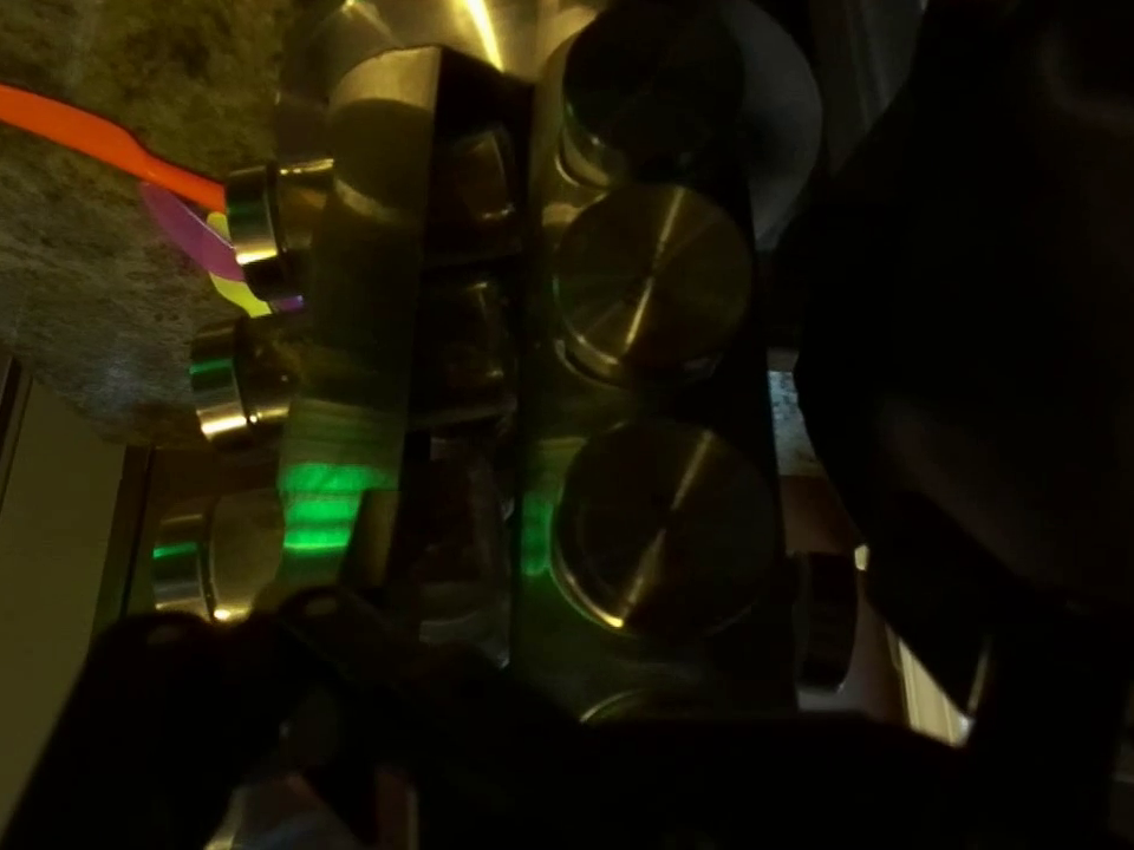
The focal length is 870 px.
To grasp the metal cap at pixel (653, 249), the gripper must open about 44 millimeters.
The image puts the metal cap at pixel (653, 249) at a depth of 198 millimeters.
